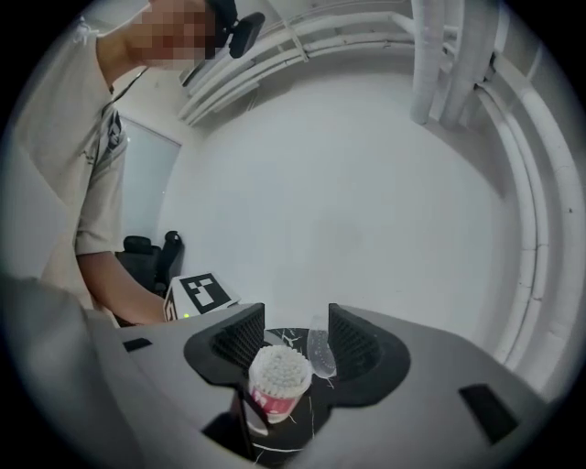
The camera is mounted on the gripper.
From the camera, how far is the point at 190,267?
55.7 in.

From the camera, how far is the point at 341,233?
28.0 in.

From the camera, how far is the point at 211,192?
54.0 in.

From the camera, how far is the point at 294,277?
31.5 in.

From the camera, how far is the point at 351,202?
27.7 in.

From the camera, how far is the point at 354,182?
27.7 in.

